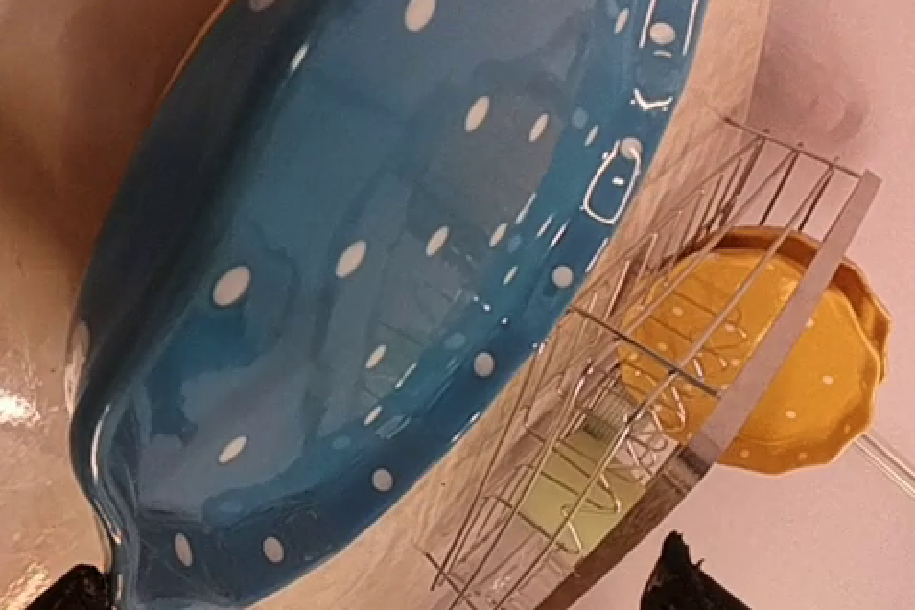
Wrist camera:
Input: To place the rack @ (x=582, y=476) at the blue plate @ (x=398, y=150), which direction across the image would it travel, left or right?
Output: left
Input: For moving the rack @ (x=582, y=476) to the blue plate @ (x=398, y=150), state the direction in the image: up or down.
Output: up
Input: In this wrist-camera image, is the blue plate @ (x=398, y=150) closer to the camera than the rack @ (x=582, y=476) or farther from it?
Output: closer
